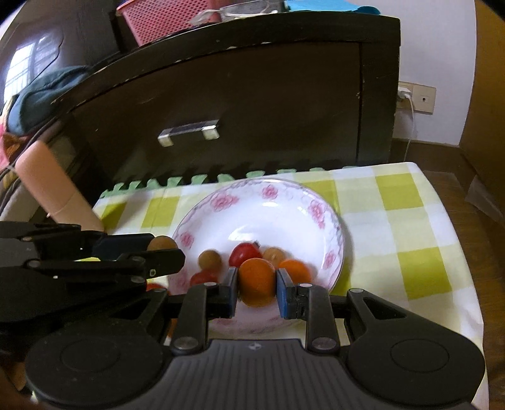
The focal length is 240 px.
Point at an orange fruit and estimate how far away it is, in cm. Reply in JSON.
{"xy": [256, 273], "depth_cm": 13.3}
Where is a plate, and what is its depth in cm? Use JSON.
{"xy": [283, 214], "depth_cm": 27.2}
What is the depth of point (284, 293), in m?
0.105
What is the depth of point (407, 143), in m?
0.632
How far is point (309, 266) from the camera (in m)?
0.225
